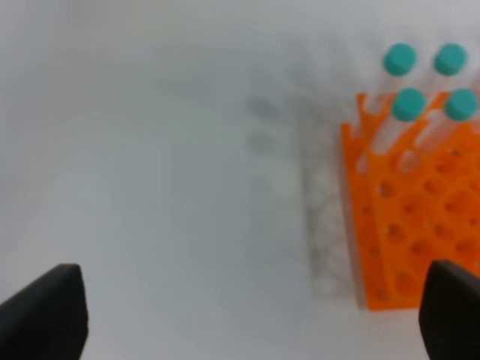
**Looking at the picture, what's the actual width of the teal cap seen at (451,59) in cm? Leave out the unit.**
1.8

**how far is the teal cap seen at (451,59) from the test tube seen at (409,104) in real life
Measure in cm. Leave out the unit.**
4.5

